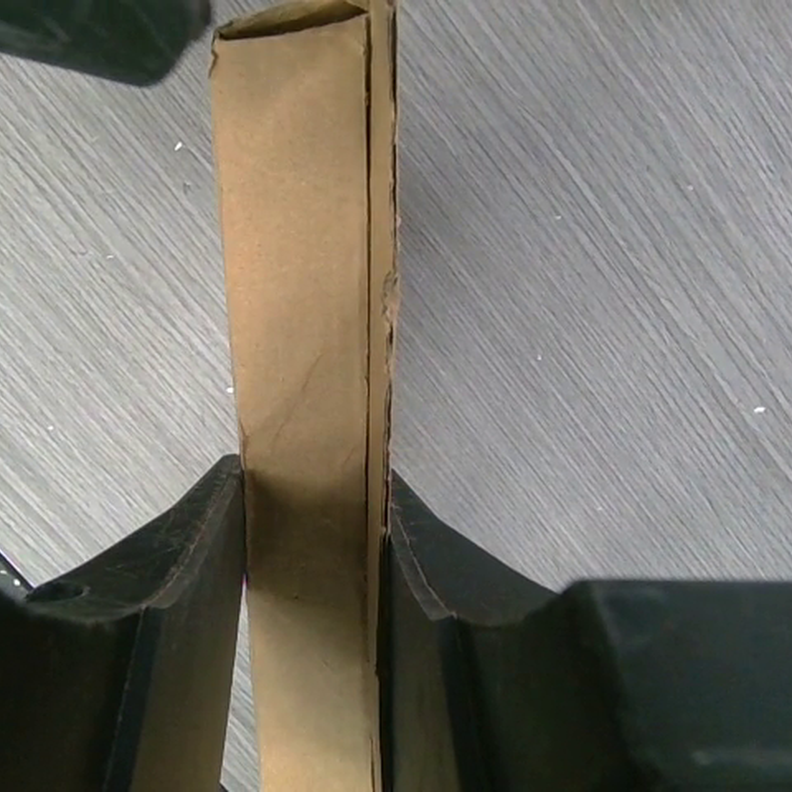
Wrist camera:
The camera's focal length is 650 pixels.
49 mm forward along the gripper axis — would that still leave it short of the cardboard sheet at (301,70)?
no
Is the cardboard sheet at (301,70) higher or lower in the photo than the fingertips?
higher
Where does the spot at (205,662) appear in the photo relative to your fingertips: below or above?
below
